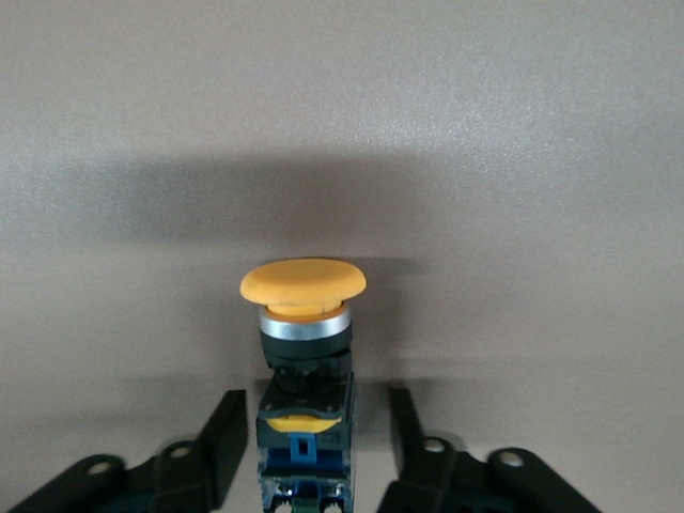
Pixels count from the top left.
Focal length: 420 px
Input: What is the separation between the fingertips and the button?
A) 0.057 m
B) 0.116 m
Output: A) 0.057 m
